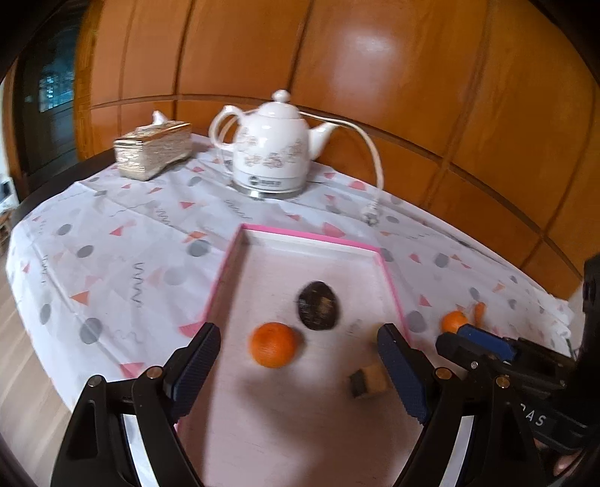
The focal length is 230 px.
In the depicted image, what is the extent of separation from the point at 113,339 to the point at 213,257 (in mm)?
155

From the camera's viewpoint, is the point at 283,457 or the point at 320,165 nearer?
the point at 283,457

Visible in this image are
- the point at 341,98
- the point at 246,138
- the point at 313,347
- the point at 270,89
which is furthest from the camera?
the point at 270,89

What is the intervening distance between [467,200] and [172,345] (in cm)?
61.9

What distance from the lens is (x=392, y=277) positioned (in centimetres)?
29.9

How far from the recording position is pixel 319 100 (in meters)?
0.425

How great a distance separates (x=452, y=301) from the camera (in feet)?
1.024

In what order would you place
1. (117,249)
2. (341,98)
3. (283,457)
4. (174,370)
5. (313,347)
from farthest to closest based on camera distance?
(341,98) > (117,249) > (313,347) > (283,457) > (174,370)

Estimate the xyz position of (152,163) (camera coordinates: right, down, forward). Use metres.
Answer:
(-0.312, -0.209, 0.391)

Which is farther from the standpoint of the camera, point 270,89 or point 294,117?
point 270,89

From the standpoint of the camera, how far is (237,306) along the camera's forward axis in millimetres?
224

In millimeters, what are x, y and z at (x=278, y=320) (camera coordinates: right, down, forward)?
(-19, 59, 223)

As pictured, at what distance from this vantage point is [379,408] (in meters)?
0.167

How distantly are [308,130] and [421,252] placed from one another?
305 millimetres

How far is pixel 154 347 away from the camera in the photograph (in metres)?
0.170

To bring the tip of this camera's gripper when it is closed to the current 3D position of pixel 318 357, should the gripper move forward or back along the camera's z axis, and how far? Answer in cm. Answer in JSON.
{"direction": "forward", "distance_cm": 6.9}

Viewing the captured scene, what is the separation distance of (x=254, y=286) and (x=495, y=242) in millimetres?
611

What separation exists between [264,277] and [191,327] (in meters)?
0.102

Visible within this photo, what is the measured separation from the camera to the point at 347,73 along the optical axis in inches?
14.29

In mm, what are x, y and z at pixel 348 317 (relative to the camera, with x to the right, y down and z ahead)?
(56, 61, 242)

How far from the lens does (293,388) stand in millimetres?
172

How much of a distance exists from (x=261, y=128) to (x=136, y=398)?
39.1 cm

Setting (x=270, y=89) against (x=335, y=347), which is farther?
(x=270, y=89)

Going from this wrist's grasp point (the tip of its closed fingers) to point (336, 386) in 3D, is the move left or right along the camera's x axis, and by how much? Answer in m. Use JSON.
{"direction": "right", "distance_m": 0.034}

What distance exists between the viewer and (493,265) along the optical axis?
42.4cm

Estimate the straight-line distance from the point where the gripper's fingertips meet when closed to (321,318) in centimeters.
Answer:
8.6

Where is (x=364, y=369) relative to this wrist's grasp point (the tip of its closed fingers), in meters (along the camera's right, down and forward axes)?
(0.055, 0.054, 0.037)
